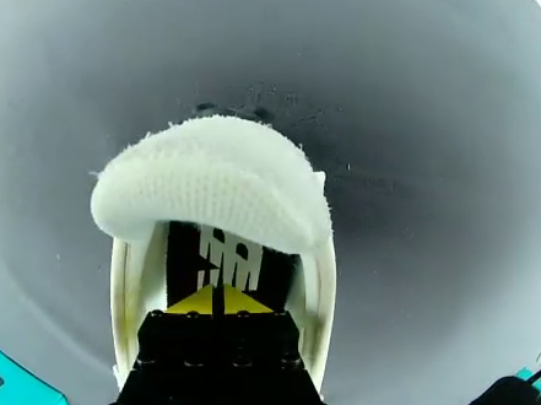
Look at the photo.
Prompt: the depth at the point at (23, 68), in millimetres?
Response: Approximately 129 mm

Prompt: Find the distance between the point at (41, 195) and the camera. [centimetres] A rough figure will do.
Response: Approximately 15 cm

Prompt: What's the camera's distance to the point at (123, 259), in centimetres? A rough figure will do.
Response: Approximately 7 cm

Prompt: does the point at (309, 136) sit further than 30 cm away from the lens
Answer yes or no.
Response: No

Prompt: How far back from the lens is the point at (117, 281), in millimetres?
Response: Approximately 71 mm

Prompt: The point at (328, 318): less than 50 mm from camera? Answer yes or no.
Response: No

